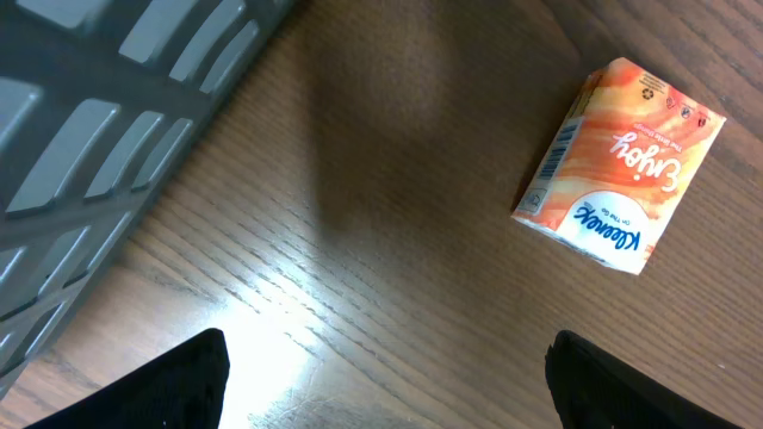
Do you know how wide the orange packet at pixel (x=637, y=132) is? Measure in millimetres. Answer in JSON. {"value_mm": 55}
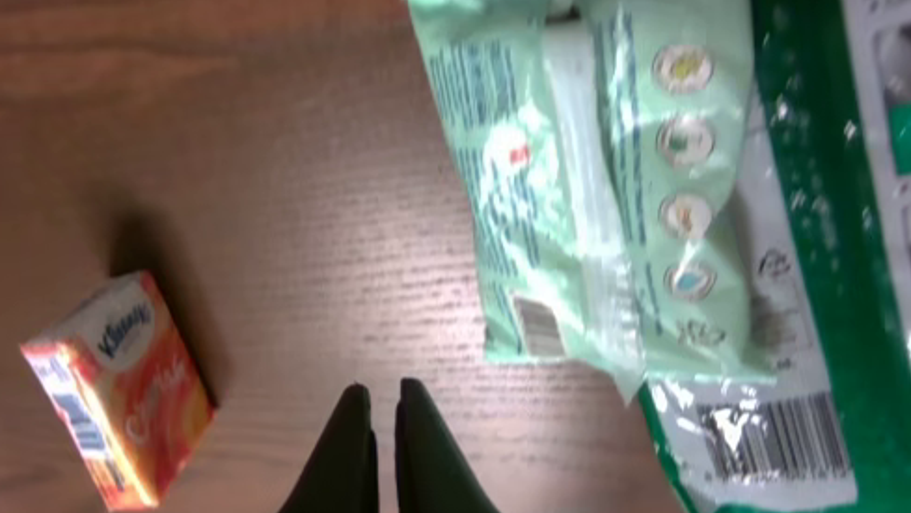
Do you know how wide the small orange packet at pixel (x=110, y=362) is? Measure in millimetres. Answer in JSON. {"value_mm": 51}
